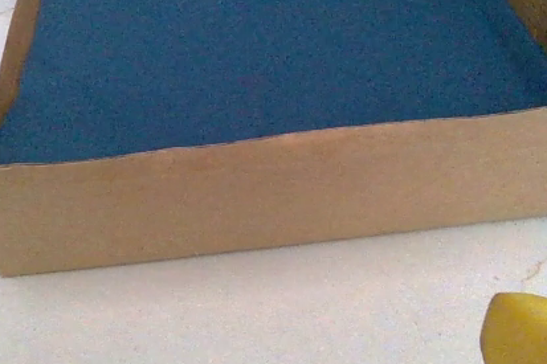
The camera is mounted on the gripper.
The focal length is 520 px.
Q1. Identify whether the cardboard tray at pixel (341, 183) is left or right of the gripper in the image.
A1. I'm going with right.

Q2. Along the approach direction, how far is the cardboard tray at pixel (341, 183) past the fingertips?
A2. Looks like 46 millimetres.

